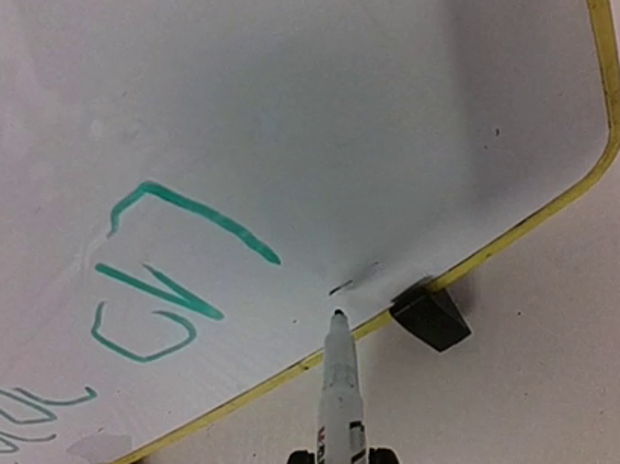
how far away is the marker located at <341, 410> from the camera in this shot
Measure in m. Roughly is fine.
0.10 meters

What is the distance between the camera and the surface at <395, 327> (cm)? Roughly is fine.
18 centimeters

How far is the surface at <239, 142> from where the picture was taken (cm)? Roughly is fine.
10 centimeters

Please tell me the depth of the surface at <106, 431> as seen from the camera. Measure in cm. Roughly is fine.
17 centimeters

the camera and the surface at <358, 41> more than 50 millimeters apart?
yes

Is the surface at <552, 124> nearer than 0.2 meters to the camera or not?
yes

